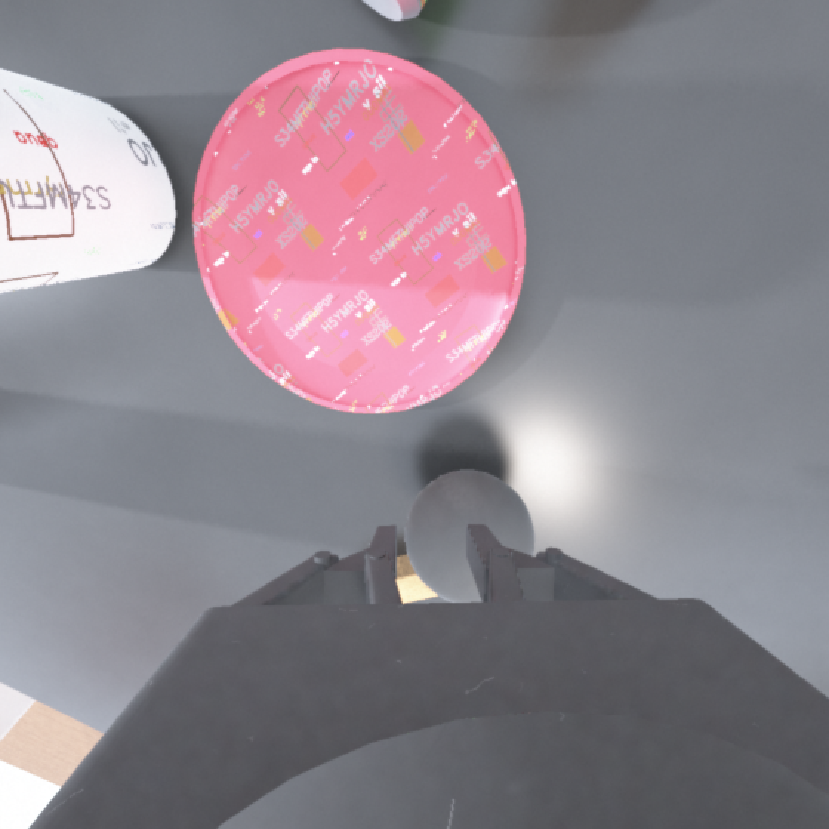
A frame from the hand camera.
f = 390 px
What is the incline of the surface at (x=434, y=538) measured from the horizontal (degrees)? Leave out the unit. 49
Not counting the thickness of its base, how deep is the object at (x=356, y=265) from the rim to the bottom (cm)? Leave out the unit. 0.8
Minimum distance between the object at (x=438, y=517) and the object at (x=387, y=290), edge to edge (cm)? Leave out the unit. 3.9
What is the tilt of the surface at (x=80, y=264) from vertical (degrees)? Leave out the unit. 1
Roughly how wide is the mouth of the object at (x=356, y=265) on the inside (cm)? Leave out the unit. 13.8
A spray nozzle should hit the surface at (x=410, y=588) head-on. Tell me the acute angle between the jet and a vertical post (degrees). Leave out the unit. 0
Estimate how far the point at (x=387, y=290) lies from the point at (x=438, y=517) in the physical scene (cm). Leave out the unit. 10.8
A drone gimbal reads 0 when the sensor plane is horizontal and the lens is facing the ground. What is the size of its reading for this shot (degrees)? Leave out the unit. 28
